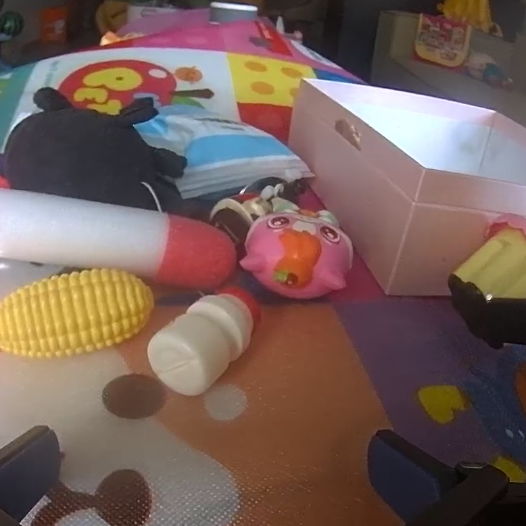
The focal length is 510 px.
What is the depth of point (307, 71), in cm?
50.6
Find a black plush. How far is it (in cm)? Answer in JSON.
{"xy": [61, 151], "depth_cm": 22.3}
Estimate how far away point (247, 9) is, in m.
0.59
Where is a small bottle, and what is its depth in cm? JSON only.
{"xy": [193, 351], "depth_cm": 16.8}
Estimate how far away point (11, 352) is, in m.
0.19
